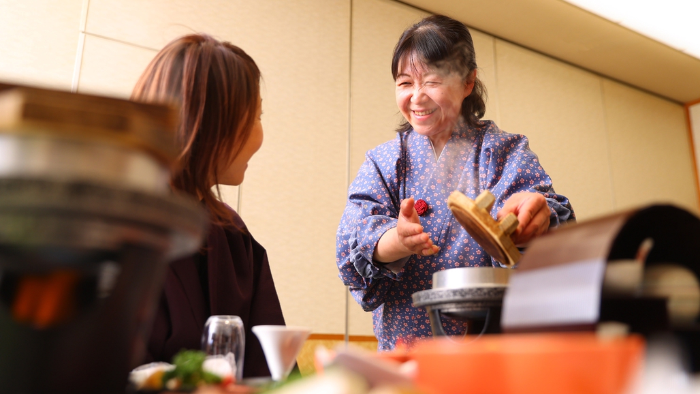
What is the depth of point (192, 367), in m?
0.538
